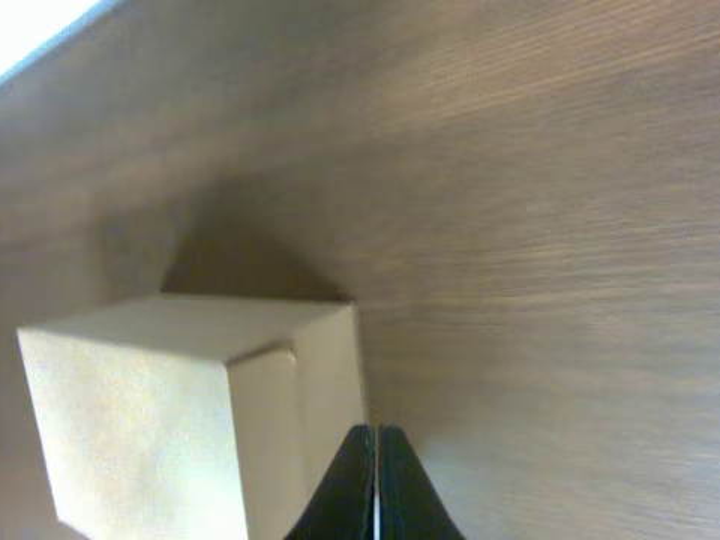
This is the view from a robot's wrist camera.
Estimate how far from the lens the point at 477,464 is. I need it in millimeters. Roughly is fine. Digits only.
261

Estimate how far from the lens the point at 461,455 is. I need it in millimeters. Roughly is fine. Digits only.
266

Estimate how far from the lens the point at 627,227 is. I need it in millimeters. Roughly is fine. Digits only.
198

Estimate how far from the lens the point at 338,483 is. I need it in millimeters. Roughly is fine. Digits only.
69

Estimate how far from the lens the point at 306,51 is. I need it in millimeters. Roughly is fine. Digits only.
270

